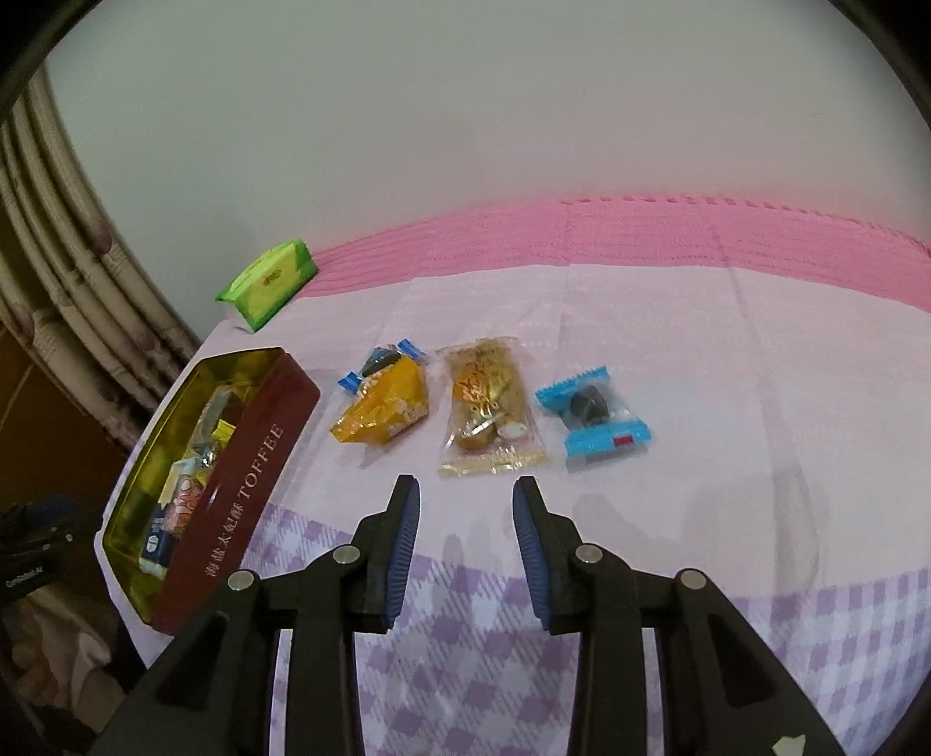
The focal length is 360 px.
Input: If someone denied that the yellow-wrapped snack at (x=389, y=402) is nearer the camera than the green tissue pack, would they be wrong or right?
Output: wrong
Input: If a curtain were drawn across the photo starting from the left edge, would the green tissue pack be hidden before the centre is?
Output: yes
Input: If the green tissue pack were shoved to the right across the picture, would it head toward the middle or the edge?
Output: the middle
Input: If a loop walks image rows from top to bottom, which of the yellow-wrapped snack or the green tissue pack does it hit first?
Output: the green tissue pack
